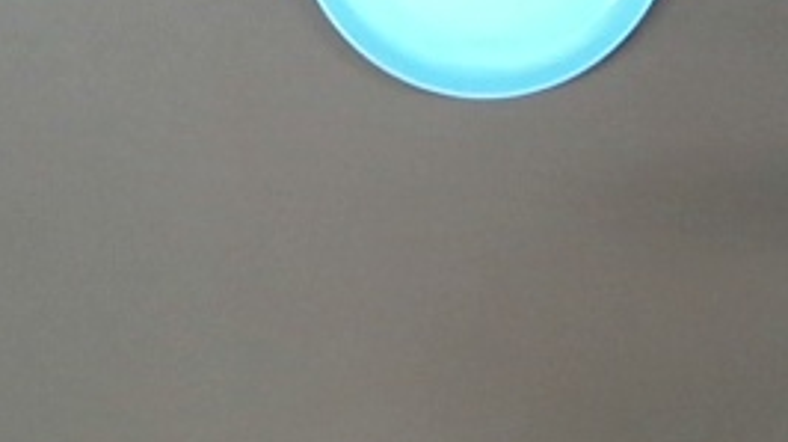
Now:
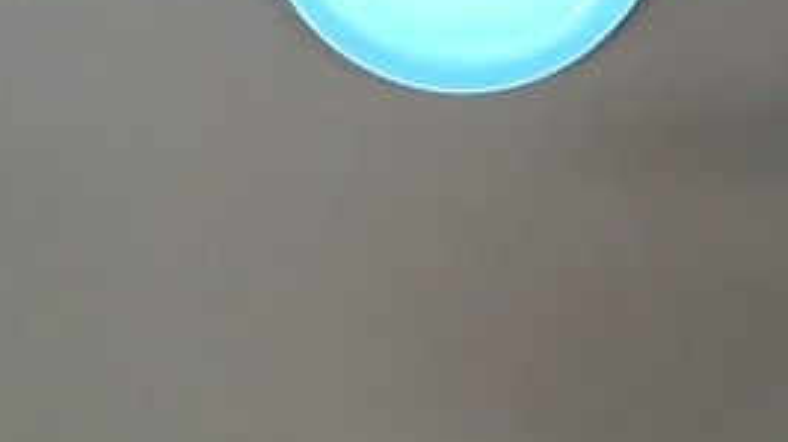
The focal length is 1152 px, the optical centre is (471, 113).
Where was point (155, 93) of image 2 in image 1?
[193, 97]
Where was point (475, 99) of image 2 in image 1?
[493, 106]
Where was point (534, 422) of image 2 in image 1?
[545, 418]
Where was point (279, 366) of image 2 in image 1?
[303, 361]
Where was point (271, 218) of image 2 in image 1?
[298, 217]
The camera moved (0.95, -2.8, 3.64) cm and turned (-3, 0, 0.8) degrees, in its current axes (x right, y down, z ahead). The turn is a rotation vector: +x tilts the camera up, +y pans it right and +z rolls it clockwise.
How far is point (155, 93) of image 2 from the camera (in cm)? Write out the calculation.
Match in image 1: (193, 97)
Lens distortion: small
With the camera's turn undone = (193, 97) rotated by (3, 0, -0.8) degrees = (192, 40)
Disparity in y = 40 - 93 = -53 px
Pixels from centre = 40 - 113 = -73 px
Depth = (focal length · move down - pixels from centre · move ahead) / disparity = (1152 · (-2.8) - (-73) · 3.64) / (-53) = (-3225.6 - (-265.72)) / (-53) = -2959.88 / (-53) = 55.8 cm
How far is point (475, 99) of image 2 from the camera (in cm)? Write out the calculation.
Match in image 1: (493, 106)
Lens distortion: small
With the camera's turn undone = (493, 106) rotated by (3, 0, -0.8) degrees = (493, 45)
Disparity in y = 45 - 99 = -54 px
Pixels from centre = 45 - 113 = -68 px
Depth = (focal length · move down - pixels from centre · move ahead) / disparity = (1152 · (-2.8) - (-68) · 3.64) / (-54) = (-3225.6 - (-247.52)) / (-54) = -2978.08 / (-54) = 55.1 cm
